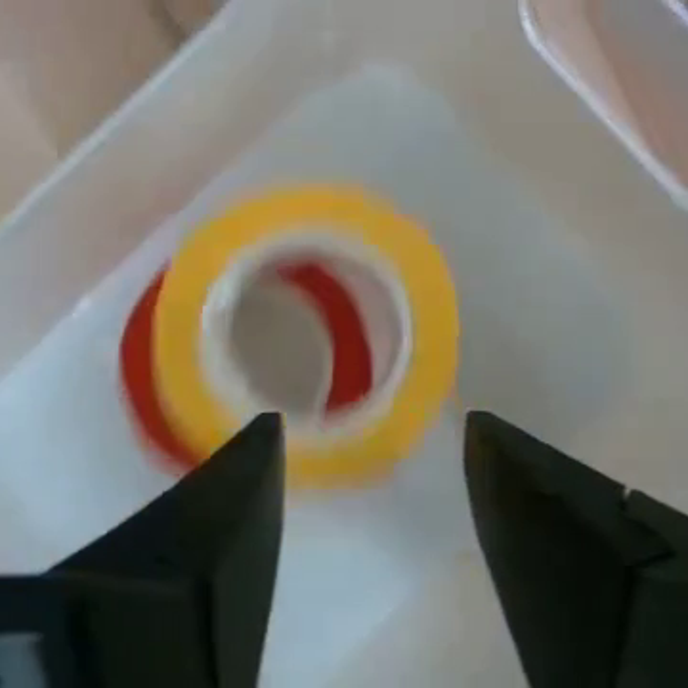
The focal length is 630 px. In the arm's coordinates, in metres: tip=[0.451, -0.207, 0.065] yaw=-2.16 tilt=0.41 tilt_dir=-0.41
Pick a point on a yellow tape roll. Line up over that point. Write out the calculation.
Yellow tape roll: at (302, 327)
Where the gripper would land: (390, 440)
Error right in the picture ≈ -0.024 m
Error up in the picture ≈ 0.026 m
Picture right, in the arm's axes = (cos(yaw), sin(yaw)) = (cos(-2.16), sin(-2.16)) = (-0.556, -0.831)
Picture up, in the arm's axes = (-sin(yaw), cos(yaw)) = (0.831, -0.556)
Move = error right × picture right + error up × picture up = -0.024 × (-0.556, -0.831) + 0.026 × (0.831, -0.556) = (0.035, 0.005) m
Goal = tip + move = (0.451, -0.207) + (0.035, 0.005) = (0.486, -0.202) m
Distance to move = √(0.035² + 0.005²) = 0.035 m
Already lined up (within 0.02 m)? 0.035 ≥ 0.02, so no
